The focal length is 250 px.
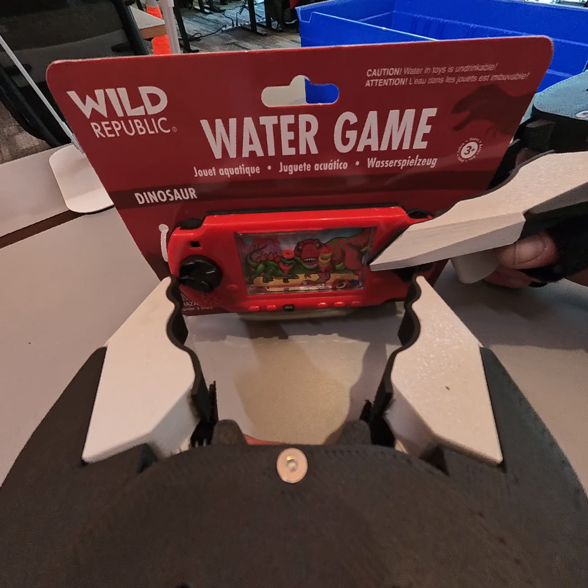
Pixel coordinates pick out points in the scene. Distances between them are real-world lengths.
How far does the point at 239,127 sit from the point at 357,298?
4.33 inches

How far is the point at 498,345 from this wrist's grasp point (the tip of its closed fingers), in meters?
0.157

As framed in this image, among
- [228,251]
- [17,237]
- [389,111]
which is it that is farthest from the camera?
[17,237]

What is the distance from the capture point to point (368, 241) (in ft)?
0.425

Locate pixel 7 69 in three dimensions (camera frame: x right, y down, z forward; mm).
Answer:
(-931, -730, 801)

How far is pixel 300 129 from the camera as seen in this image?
10.3 centimetres

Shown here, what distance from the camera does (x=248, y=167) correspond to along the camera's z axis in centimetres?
11.2

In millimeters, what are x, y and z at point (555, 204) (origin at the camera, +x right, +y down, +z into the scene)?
(106, -36, 100)

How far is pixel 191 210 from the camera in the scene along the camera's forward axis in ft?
0.403

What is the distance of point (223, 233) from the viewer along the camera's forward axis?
120mm

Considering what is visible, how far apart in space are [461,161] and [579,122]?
59 millimetres

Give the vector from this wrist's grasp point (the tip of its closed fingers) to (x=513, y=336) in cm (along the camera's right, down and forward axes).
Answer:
(16.0, 4.6, 2.9)

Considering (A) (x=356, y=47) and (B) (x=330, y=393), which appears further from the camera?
(B) (x=330, y=393)

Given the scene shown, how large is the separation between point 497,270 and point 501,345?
0.176ft

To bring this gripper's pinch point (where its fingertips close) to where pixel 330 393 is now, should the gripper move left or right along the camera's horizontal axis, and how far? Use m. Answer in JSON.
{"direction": "right", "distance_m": 0.024}

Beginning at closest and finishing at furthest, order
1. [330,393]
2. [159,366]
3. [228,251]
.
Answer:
1. [159,366]
2. [228,251]
3. [330,393]

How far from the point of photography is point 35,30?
0.782 m

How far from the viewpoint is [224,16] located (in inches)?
155.92

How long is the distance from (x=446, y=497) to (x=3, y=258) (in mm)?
360

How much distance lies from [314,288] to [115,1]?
1347mm

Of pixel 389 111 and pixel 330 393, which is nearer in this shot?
pixel 389 111

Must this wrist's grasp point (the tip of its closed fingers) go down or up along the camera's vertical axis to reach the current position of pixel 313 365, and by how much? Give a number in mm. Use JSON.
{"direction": "down", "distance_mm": 65}

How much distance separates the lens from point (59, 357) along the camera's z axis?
0.178 meters

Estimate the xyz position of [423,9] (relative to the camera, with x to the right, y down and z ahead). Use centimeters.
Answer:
(19.7, -43.4, 37.6)

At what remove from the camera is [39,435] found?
0.058 meters
